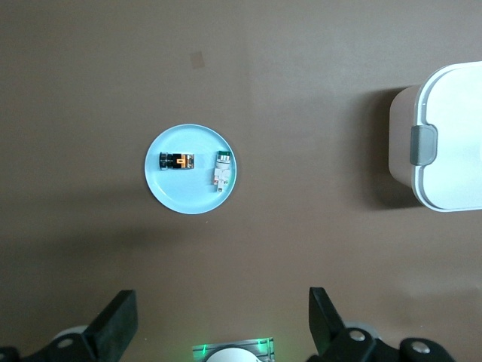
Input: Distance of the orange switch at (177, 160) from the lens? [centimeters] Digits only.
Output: 57.0
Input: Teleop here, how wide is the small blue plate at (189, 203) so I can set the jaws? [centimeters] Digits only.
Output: 18.7
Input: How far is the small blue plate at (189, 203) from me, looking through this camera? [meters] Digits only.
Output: 0.621
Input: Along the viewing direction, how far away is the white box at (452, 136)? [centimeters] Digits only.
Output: 46.2
